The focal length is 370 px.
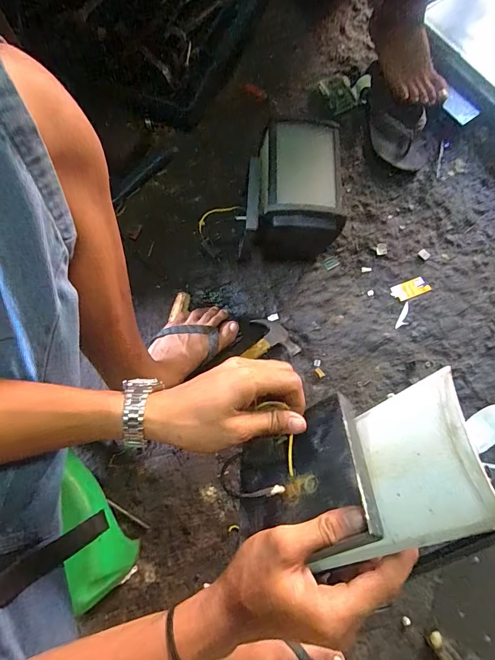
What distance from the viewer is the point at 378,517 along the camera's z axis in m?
0.264

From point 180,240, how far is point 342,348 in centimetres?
37.3

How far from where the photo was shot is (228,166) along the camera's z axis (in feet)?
2.388

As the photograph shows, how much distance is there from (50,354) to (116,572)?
38.8 centimetres

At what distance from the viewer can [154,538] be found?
0.613 metres

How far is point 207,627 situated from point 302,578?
75mm

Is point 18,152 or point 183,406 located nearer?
point 18,152

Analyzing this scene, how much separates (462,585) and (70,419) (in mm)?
633

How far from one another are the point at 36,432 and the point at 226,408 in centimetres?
15.2

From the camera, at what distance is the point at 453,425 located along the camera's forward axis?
0.827 ft

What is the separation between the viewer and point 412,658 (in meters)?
0.570

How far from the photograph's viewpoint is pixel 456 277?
2.372 ft

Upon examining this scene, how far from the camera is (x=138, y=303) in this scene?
0.707 m

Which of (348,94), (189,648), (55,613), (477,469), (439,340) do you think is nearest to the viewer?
(477,469)

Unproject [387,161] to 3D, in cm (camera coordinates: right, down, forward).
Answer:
(29.2, -35.1, 77.5)

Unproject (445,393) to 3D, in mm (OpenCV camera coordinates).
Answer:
(143, 46, 268)

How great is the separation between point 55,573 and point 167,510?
11.05 inches

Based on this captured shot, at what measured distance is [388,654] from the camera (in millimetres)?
573

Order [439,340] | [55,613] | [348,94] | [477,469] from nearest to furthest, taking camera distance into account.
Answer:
[477,469] → [55,613] → [439,340] → [348,94]

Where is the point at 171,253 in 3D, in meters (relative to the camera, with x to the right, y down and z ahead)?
(-0.147, -0.147, 0.720)

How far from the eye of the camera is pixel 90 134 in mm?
310

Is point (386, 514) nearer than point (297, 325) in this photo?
Yes

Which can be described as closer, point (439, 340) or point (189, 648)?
point (189, 648)
